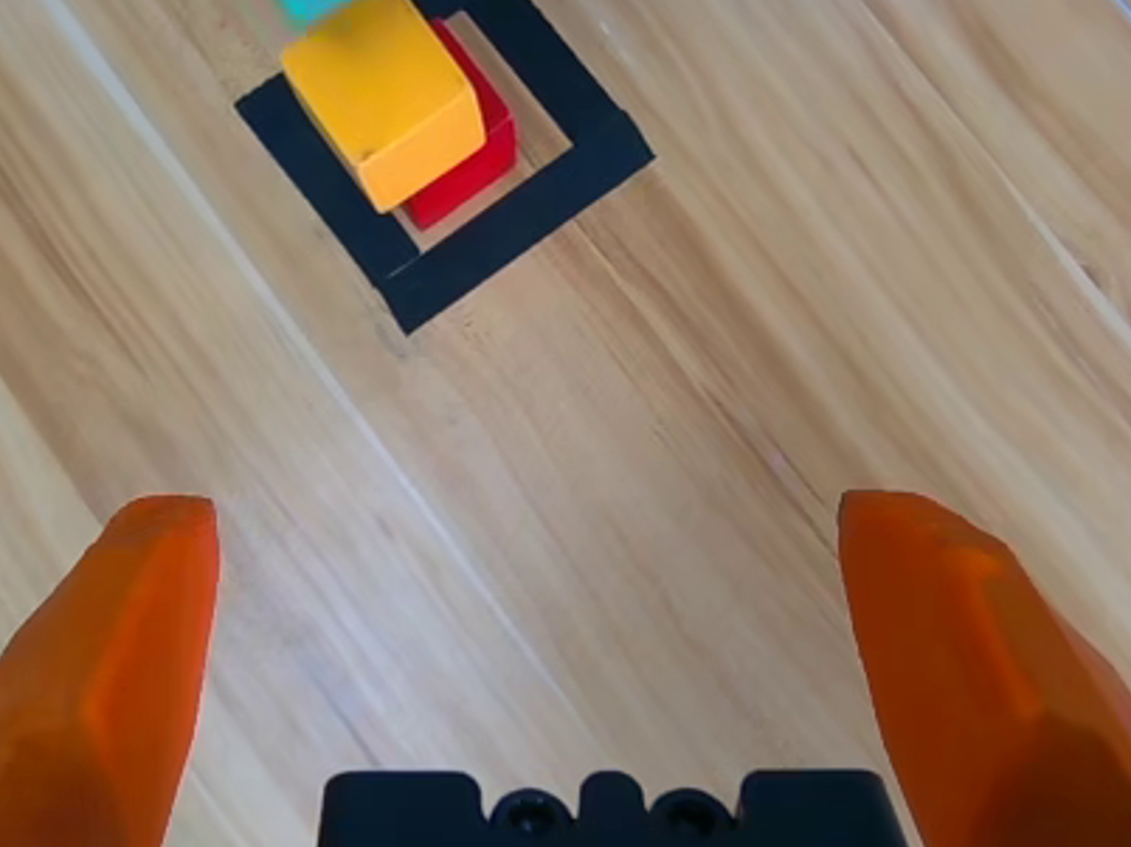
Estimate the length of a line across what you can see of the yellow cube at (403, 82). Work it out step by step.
Physical size ≈ 3.8 cm
Edge pixels: (328, 136), (445, 54)
Apparent size = √((445 − 328)² + (136 − 54)²) = 143 px
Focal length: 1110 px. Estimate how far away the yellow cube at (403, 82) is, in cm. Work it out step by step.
Depth = focal length × physical size / apparent size = 1110 × 3.8 / 143 = 29.5 cm
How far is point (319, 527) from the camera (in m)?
0.361
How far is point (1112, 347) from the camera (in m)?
0.352
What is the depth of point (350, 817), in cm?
8.0
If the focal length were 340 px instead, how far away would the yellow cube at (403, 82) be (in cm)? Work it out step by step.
Depth = focal length × physical size / apparent size = 340 × 3.8 / 143 = 9.0 cm
